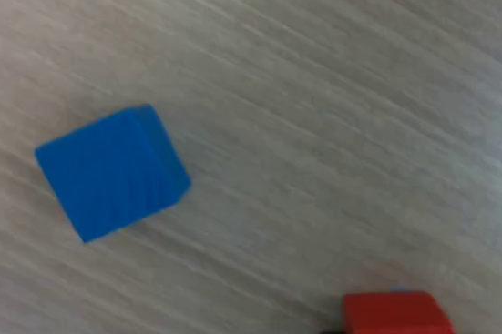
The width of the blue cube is 3 centimeters.
